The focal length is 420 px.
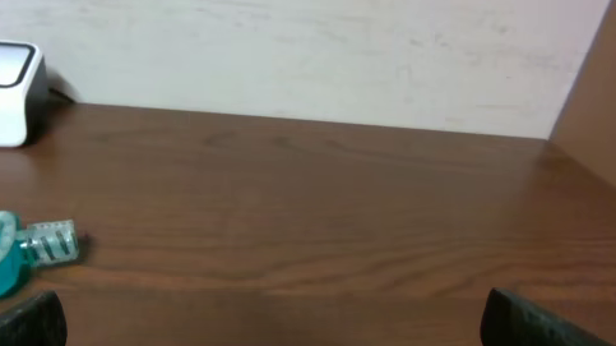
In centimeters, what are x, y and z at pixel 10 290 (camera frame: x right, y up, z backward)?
(-20.7, -8.2, -26.7)

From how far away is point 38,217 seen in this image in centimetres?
33.9

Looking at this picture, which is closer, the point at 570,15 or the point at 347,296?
the point at 347,296

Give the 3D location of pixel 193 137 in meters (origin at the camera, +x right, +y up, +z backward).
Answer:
(-0.144, 0.045, -0.508)

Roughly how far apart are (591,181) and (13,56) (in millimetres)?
730

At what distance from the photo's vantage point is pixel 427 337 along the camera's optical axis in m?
0.302

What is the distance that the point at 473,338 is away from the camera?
30.8 centimetres

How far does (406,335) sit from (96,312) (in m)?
0.218

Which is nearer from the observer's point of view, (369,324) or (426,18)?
(369,324)

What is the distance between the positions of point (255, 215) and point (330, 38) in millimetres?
284

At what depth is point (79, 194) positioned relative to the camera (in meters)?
0.374

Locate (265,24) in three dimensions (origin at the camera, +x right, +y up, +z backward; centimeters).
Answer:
(-5.5, 19.1, -53.4)

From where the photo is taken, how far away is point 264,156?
1.619ft

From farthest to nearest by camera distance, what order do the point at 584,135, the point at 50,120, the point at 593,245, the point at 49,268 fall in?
the point at 584,135 > the point at 50,120 > the point at 593,245 > the point at 49,268

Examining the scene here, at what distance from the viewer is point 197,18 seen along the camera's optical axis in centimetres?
51.6

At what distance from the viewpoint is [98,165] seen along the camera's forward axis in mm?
422

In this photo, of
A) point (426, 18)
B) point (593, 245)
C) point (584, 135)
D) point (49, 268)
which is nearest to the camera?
point (49, 268)

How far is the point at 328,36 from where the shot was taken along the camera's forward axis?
555 mm

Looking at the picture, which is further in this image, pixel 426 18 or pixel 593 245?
pixel 426 18

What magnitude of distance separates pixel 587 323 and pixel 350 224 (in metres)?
0.201

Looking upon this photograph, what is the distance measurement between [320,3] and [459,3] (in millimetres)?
183

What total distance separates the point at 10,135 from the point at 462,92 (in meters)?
0.587

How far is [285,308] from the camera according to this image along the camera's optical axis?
0.990 feet
